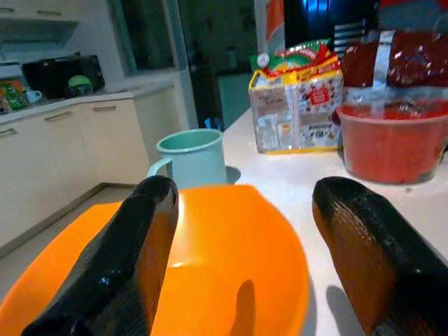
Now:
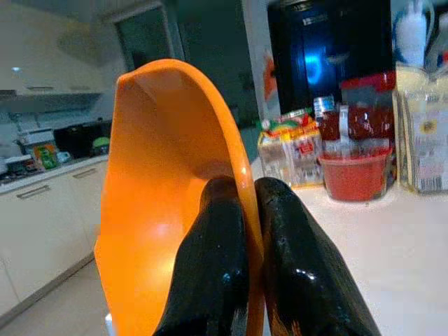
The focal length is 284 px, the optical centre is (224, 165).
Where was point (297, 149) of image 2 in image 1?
[305, 97]
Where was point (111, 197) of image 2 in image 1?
out of view
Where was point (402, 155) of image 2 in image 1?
out of view
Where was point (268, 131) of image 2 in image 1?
[265, 69]
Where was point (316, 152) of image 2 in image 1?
[334, 104]
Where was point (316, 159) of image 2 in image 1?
[333, 113]
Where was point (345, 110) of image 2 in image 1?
[387, 39]
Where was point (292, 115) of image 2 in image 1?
[301, 47]
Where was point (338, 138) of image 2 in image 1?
[369, 85]
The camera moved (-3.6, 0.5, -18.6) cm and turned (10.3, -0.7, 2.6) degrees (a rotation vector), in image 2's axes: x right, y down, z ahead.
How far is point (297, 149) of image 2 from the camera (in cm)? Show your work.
Same point in image 1: (305, 97)
Lens distortion: small
With the camera's turn undone = (305, 97) rotated by (-10.3, 0.7, -2.6) degrees = (305, 146)
Parallax in x = 305 - 297 = 8 px, too small to triangulate
Depth by eye: about 62.0 cm
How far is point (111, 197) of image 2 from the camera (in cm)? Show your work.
Same point in image 1: out of view, so can't triangulate
Depth by eye: about 20.9 cm
